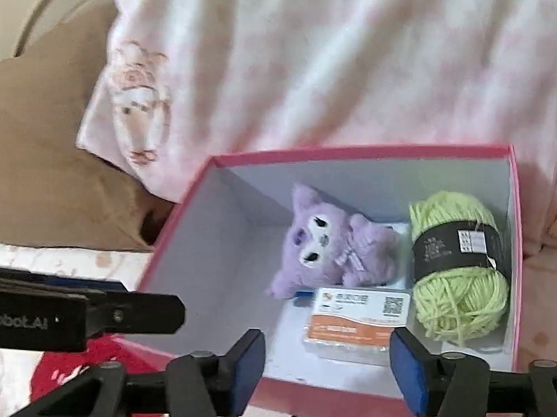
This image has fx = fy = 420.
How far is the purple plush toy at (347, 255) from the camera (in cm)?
37.3
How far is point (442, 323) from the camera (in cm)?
28.8
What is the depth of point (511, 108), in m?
0.294
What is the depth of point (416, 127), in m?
0.344
